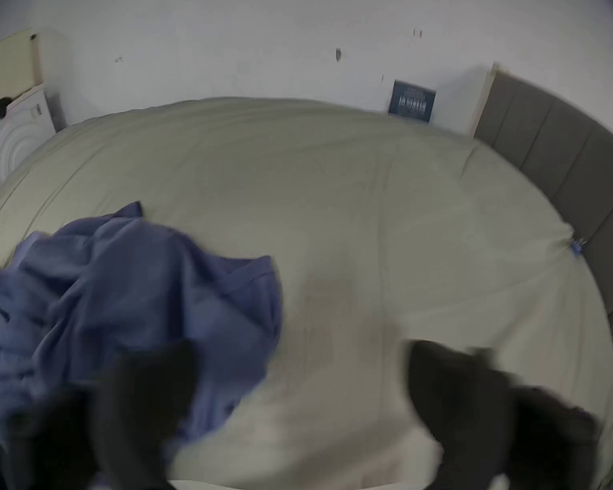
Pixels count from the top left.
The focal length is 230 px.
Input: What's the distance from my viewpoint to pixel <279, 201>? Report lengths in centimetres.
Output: Roughly 28.4 centimeters.
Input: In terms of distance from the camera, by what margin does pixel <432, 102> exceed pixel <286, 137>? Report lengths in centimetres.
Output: 27.4 centimeters farther.
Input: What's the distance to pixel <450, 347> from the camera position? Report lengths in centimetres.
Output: Its depth is about 17.1 centimeters.
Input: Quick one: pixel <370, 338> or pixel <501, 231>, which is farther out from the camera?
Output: It's pixel <501, 231>.
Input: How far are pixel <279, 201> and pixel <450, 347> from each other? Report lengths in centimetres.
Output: About 25.3 centimeters apart.
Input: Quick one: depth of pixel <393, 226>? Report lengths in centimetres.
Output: Roughly 26.7 centimeters.
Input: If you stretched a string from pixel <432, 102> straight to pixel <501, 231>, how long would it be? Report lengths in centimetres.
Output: roughly 71.4 centimeters
